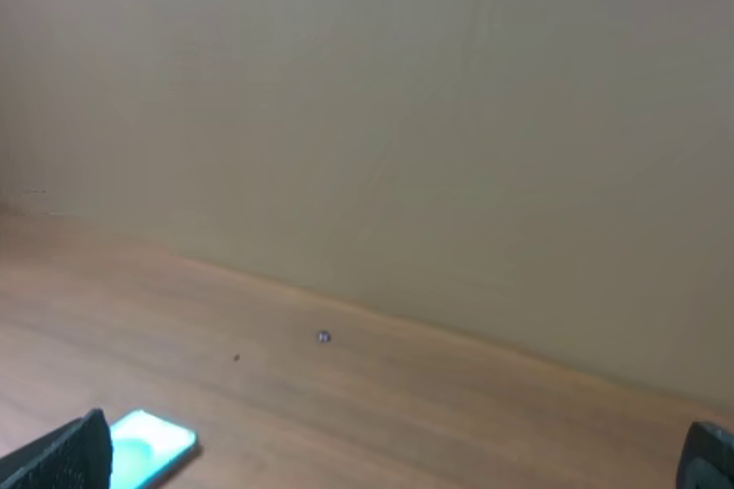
### Lateral offset, tool tip to the phone, in meters?
Left 0.185 metres.

### Ignoring left-right and up-down, how far ahead of the fingers along the tool axis is the phone, in meters?
0.263 metres.

